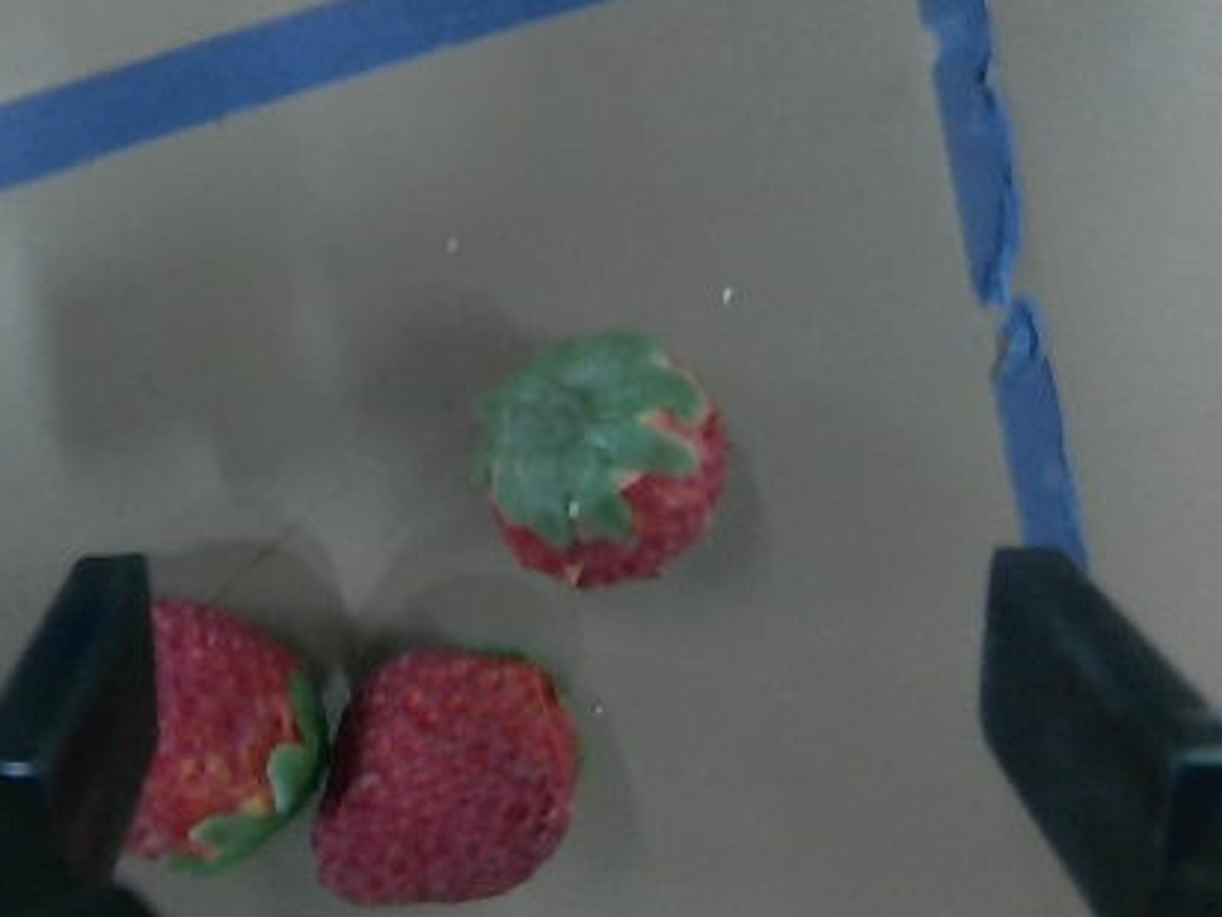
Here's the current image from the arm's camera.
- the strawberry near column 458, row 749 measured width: 3.1cm
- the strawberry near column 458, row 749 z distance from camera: 17.2cm
